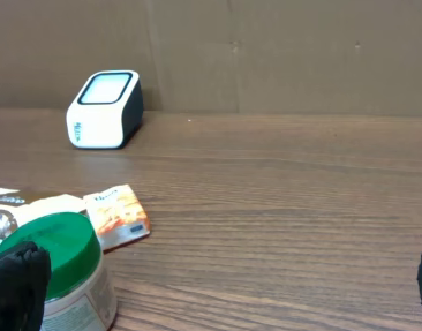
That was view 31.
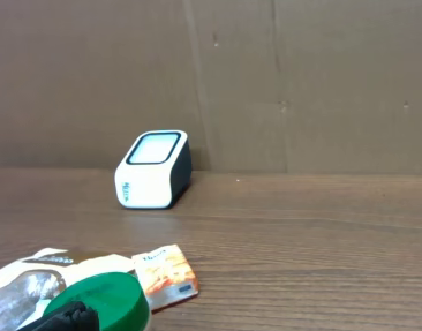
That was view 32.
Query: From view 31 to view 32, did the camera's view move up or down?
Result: Up
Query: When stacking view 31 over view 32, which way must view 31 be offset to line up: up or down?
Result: Down
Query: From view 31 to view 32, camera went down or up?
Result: Up
